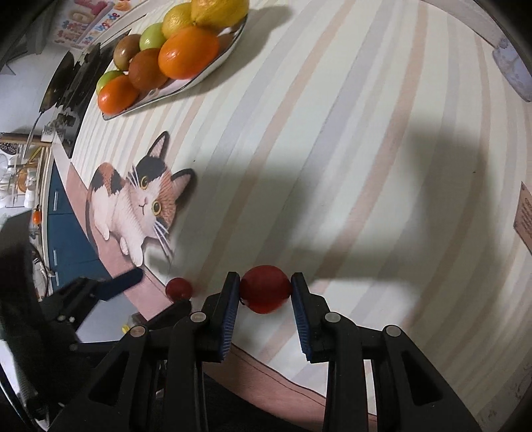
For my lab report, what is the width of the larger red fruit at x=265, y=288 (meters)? approx. 0.032 meters
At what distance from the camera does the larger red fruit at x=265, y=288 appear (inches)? approx. 4.6 inches
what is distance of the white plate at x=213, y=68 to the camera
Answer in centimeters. approx. 14.9 centimeters
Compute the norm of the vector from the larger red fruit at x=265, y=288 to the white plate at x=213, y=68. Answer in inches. approx. 7.7 inches
